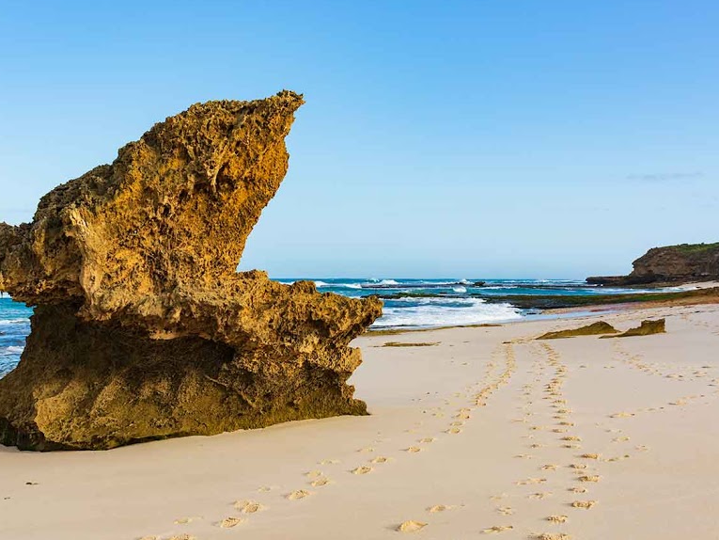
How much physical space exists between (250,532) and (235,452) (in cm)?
175

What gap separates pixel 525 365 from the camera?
10.8 meters

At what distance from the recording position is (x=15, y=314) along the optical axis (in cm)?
3393

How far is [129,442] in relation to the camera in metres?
5.62

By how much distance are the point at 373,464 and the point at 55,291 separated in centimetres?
292

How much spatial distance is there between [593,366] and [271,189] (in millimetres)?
6381

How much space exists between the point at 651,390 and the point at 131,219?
5.99m

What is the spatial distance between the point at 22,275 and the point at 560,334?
45.1 ft

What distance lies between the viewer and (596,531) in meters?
3.31

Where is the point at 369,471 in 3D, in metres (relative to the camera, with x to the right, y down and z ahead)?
(0.07, 1.40, 4.51)

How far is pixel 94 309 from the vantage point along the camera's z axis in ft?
16.2

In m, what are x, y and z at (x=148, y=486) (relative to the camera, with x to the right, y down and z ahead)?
(-1.42, 1.46, 4.34)

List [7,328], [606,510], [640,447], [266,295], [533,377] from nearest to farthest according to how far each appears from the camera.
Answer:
[606,510] < [640,447] < [266,295] < [533,377] < [7,328]

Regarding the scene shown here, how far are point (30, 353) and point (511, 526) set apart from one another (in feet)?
15.9

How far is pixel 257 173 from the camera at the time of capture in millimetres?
6035

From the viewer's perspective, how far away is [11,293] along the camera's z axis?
5.10m

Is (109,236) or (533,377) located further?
(533,377)

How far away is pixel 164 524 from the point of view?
3.63m

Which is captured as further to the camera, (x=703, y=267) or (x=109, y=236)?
(x=703, y=267)

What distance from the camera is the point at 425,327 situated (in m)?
25.0

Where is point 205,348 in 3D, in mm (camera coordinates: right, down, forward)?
(-1443, 733, 6009)

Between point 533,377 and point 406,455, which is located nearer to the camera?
point 406,455

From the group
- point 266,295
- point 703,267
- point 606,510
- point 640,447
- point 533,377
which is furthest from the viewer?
point 703,267
